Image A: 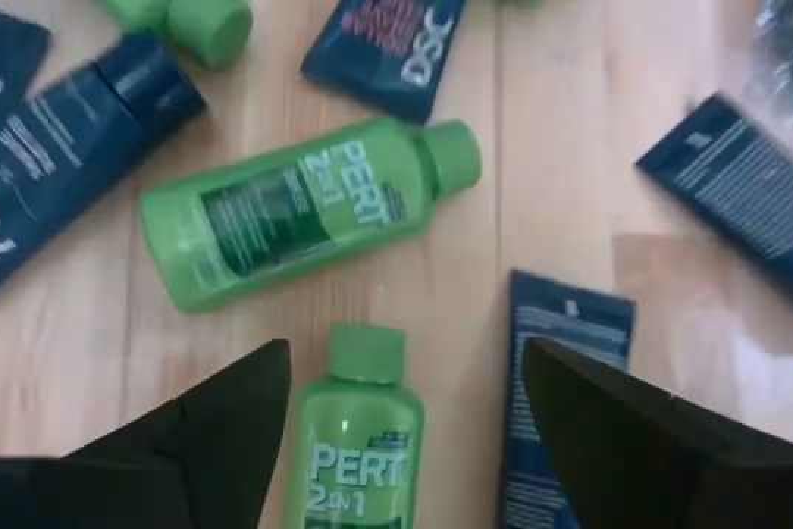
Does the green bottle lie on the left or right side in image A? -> left
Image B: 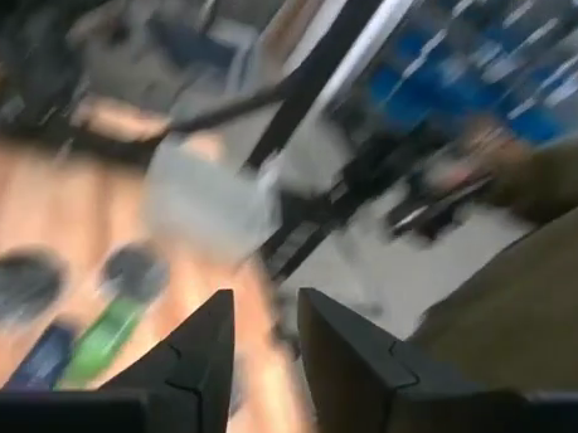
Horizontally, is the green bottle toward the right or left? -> left
